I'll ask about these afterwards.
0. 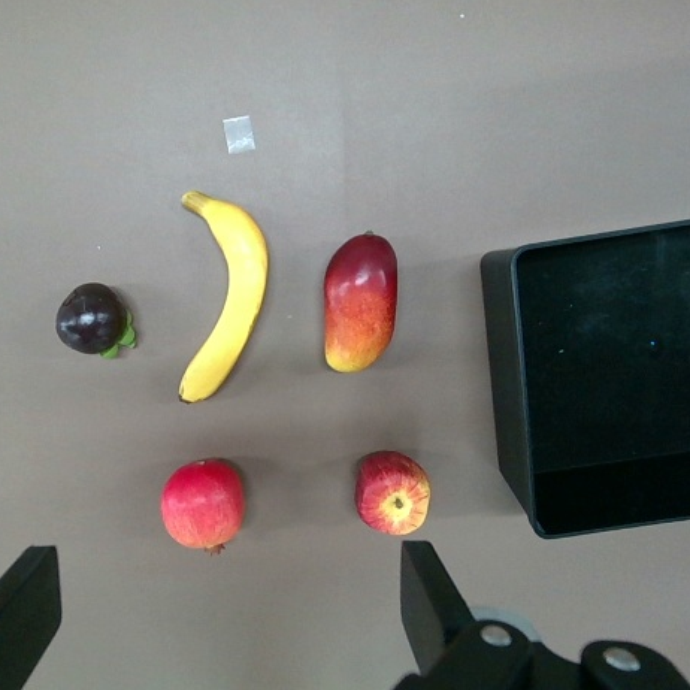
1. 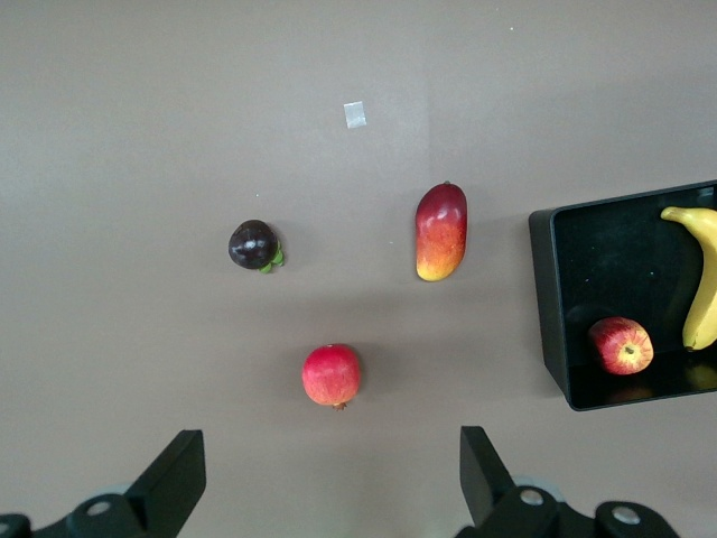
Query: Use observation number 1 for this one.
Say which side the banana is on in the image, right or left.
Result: right
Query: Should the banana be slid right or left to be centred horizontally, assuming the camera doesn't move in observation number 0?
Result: right
